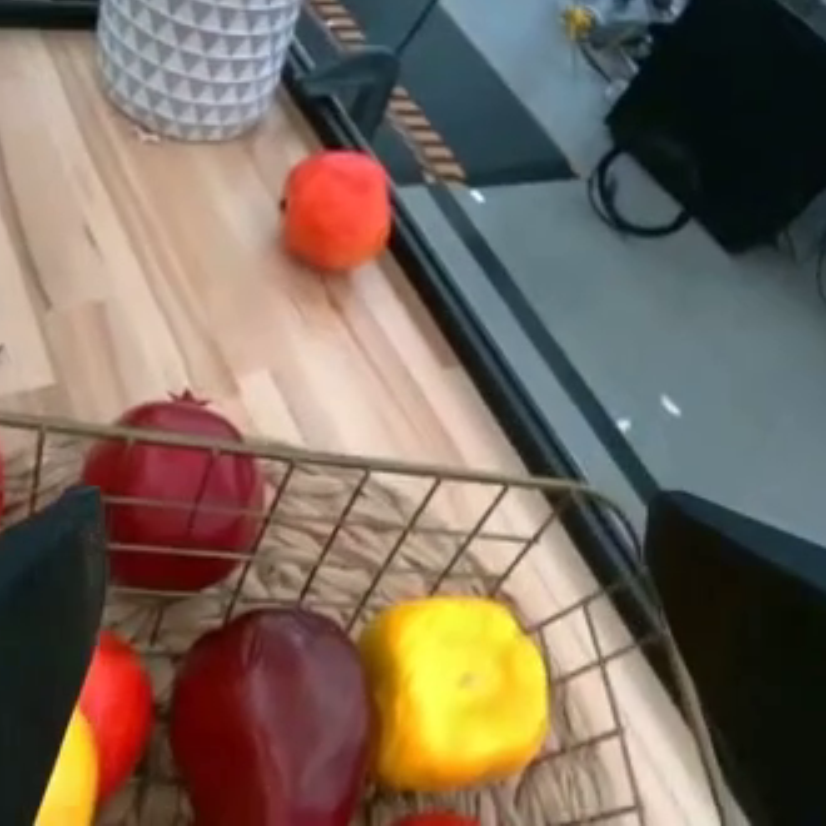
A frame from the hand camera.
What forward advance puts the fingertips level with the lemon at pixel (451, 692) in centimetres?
15.2
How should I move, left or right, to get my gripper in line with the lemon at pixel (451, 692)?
right
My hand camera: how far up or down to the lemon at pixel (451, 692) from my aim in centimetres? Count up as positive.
-16.4
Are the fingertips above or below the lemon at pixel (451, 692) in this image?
above
